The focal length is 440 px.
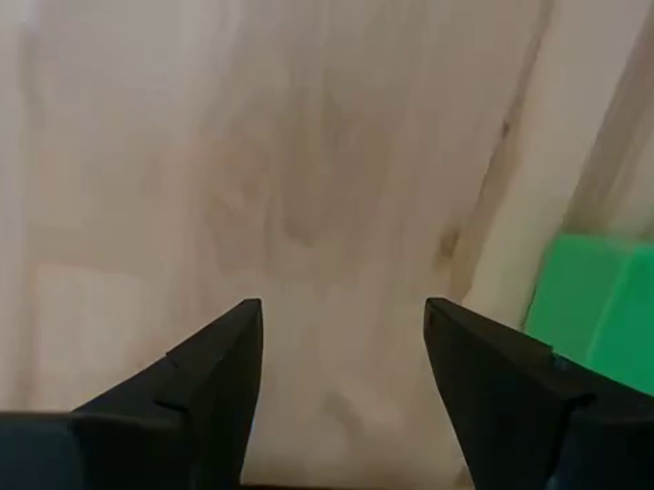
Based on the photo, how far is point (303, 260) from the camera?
203 mm

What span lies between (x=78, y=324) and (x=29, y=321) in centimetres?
2.1

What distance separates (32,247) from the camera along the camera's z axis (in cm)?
17.9

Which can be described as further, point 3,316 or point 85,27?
point 3,316

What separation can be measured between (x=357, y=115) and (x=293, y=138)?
0.093 ft

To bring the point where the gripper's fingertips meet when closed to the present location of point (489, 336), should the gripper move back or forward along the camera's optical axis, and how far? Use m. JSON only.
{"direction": "back", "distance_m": 0.026}

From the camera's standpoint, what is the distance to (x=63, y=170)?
0.561ft

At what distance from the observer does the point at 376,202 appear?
0.657 ft

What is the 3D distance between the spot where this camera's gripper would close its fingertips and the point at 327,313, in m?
0.106

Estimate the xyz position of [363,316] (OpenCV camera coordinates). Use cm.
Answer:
(1.8, 3.5, 21.9)

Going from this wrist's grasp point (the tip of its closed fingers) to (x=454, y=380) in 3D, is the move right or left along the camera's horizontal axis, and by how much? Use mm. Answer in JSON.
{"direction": "right", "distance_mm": 22}

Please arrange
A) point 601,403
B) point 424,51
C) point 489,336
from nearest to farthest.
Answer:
point 601,403 → point 489,336 → point 424,51

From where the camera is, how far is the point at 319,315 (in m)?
0.214

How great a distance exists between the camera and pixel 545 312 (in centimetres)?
21.5

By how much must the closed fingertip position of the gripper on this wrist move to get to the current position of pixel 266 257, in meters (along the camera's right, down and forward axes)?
(-0.031, -0.014, 0.090)

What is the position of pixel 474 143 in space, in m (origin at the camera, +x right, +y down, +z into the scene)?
(0.065, -0.045, 0.199)

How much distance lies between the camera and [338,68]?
178mm

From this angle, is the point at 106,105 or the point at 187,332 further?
the point at 187,332

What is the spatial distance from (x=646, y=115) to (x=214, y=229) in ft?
0.668

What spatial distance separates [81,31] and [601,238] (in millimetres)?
233

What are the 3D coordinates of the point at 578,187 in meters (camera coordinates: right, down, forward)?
(0.119, -0.028, 0.216)

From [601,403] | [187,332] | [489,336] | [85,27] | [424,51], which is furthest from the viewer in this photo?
[187,332]

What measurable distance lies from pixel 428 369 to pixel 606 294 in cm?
9.5

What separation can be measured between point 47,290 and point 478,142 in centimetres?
20.1

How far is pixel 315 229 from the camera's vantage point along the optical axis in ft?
0.653

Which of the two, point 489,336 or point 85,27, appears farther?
point 85,27

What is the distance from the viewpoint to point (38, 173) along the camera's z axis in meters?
0.170
